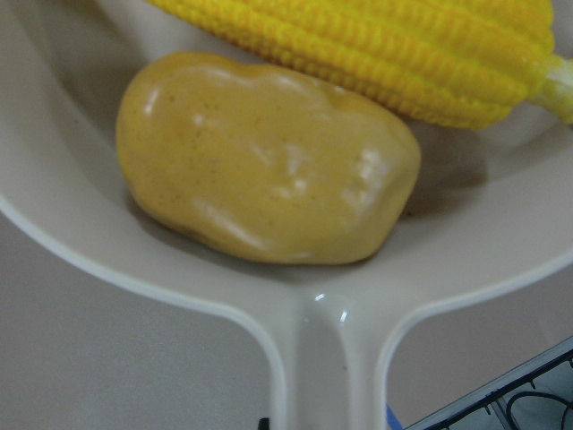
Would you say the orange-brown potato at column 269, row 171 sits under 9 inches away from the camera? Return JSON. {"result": true}
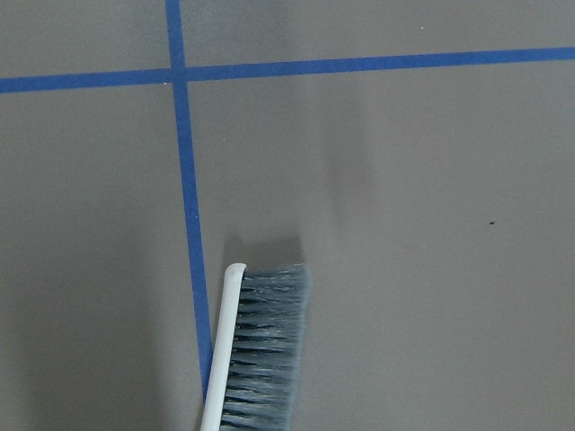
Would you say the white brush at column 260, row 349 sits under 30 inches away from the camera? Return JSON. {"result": true}
